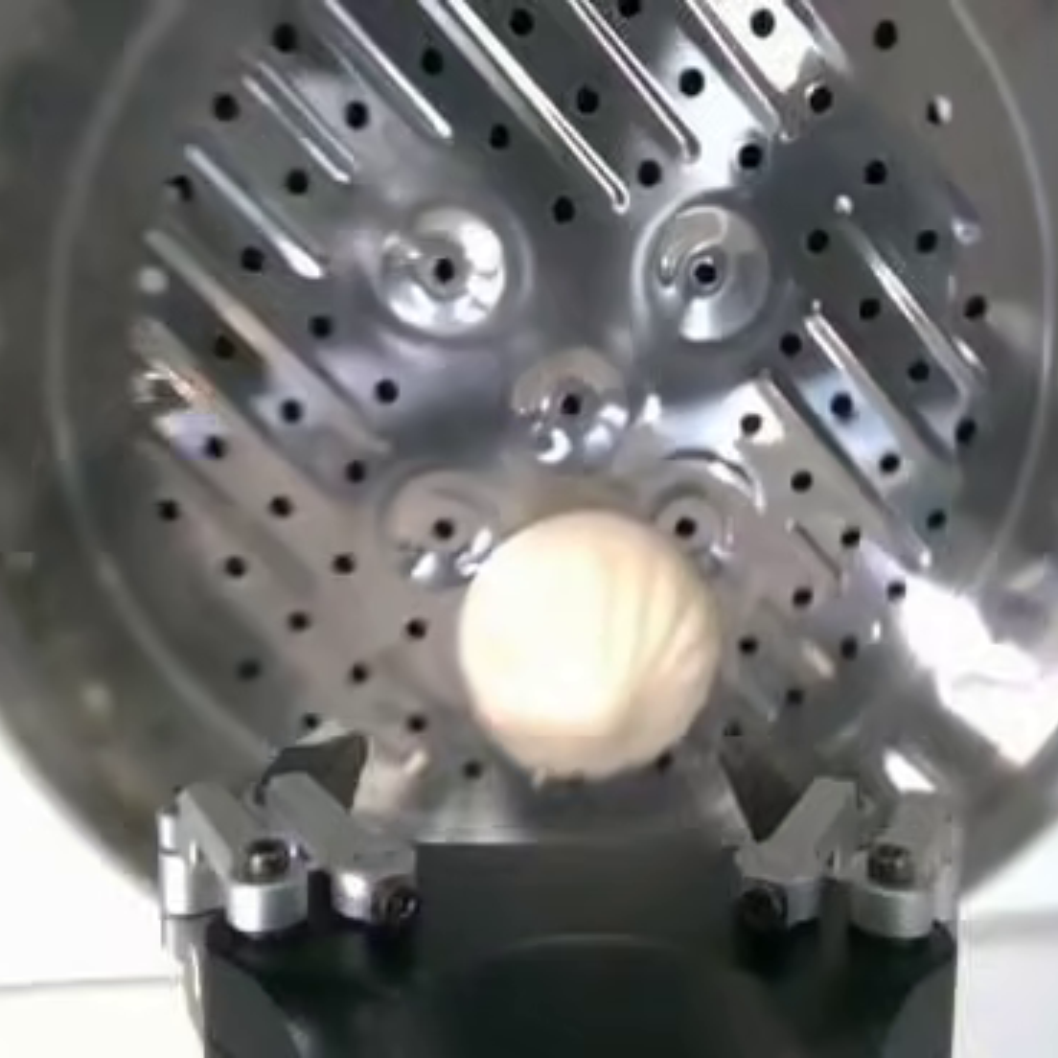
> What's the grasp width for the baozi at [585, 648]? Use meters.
0.074
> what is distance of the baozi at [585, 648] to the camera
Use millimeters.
253
